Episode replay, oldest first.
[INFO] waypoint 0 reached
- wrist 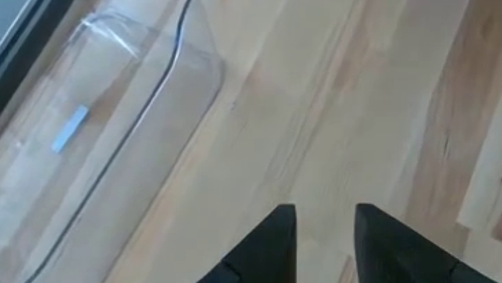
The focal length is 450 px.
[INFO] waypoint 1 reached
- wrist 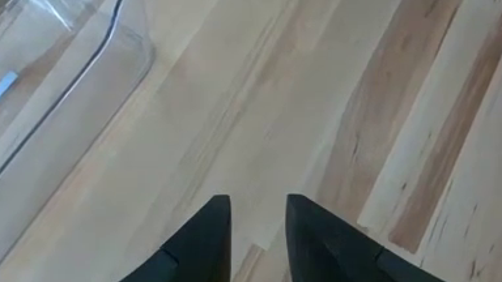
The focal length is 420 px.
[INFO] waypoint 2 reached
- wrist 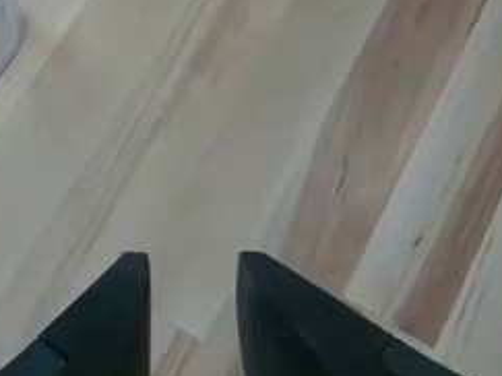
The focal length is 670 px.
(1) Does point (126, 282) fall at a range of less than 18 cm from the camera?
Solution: Yes.
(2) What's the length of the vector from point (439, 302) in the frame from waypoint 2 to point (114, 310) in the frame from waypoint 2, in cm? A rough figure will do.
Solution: 26
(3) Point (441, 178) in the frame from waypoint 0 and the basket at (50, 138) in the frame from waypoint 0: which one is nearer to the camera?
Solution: point (441, 178) in the frame from waypoint 0
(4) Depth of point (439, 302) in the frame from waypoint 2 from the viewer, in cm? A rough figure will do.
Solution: 31
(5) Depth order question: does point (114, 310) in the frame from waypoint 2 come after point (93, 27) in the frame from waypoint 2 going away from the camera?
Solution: No.
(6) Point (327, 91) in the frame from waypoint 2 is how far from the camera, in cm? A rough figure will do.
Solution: 34
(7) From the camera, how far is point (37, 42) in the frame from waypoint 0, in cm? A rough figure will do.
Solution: 41
